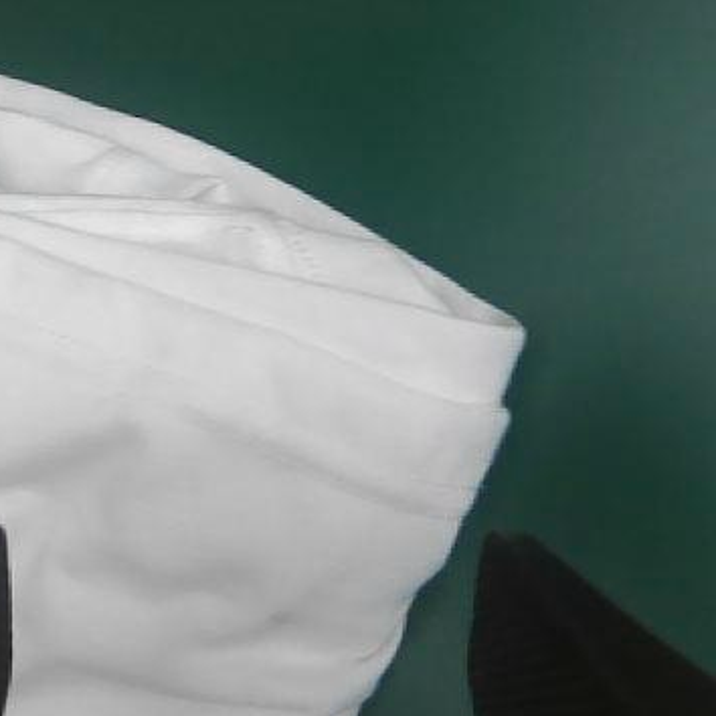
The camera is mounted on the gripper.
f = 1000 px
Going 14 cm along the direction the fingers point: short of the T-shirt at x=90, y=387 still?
nope
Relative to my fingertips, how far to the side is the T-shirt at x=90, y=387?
left 3.0 cm
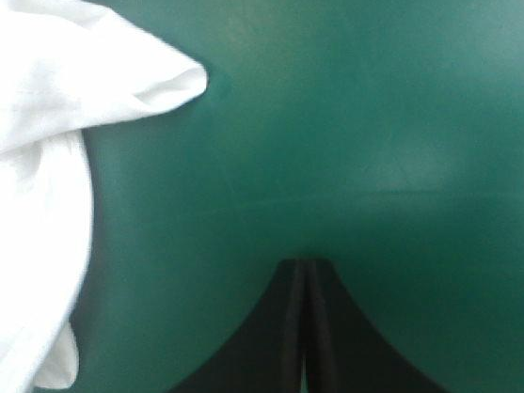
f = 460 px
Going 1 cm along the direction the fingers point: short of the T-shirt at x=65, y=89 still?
yep
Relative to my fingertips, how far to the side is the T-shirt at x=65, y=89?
left 6.7 cm
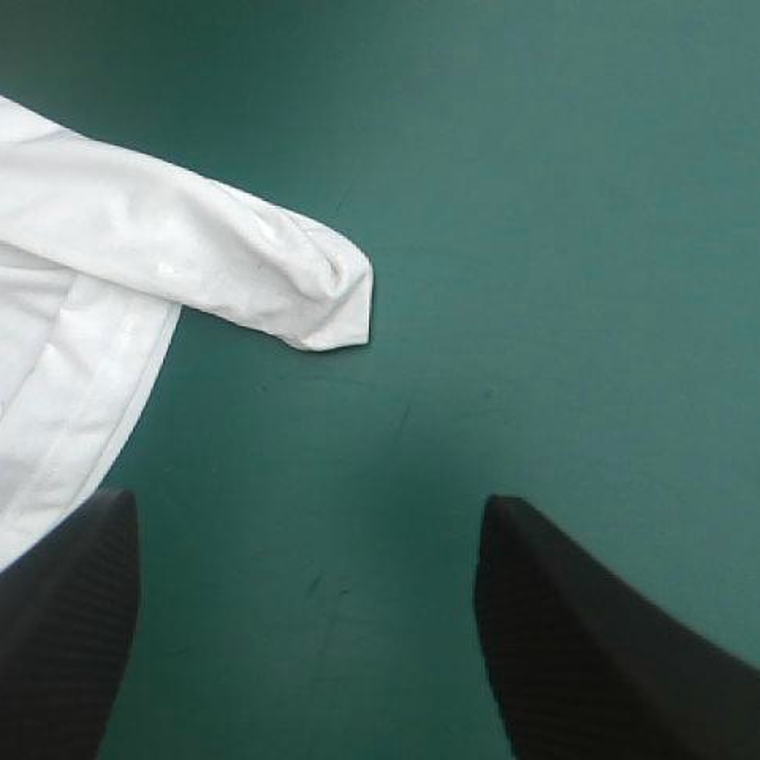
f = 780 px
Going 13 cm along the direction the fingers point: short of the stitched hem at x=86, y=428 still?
yep
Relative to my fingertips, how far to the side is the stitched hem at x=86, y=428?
left 10.2 cm
